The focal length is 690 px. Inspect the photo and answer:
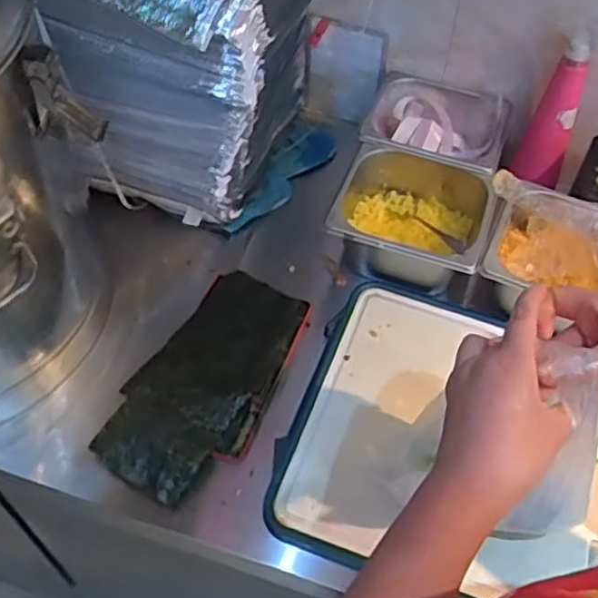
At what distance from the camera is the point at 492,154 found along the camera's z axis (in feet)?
2.731

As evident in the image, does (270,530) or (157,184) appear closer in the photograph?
(270,530)

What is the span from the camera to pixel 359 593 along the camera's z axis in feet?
1.274

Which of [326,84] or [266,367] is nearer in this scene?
[266,367]

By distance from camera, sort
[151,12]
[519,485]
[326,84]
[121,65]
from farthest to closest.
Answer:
[326,84] > [121,65] > [151,12] > [519,485]

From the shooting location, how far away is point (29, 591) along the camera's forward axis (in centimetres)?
132.8

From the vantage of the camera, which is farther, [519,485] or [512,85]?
[512,85]

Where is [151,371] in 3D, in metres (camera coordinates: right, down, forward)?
(-0.147, 0.072, 0.720)

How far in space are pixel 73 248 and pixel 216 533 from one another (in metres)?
0.328

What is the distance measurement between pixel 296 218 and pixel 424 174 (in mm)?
174

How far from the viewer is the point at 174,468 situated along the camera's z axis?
0.664 meters

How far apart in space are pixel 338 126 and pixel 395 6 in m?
0.193

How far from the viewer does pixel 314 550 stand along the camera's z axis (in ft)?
2.087

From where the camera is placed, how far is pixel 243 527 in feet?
2.126

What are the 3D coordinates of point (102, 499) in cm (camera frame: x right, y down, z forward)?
(-17.7, 18.1, 66.1)

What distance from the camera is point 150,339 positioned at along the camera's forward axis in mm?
774

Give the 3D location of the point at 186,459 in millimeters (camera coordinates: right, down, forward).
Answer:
(-103, 149, 667)

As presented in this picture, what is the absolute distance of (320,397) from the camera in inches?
27.76

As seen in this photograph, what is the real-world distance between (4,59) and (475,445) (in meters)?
0.429

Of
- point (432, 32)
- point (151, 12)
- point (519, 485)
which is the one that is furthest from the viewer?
point (432, 32)

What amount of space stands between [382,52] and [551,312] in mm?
559

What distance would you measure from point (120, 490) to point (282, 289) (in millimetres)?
271

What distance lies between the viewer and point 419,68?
3.019 feet
